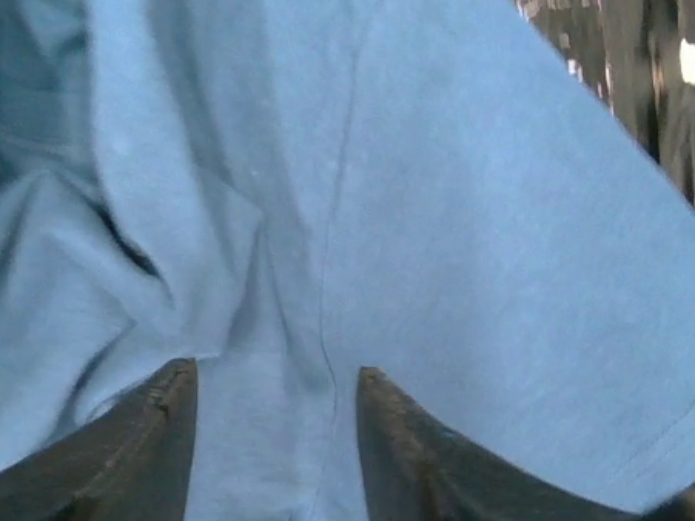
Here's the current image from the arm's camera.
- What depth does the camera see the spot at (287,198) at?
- 0.212 m.
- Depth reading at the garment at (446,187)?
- 0.224 m.
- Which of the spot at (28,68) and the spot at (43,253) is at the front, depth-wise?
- The spot at (43,253).
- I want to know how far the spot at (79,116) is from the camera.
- 0.198 m.
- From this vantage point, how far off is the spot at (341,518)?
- 0.223 m.
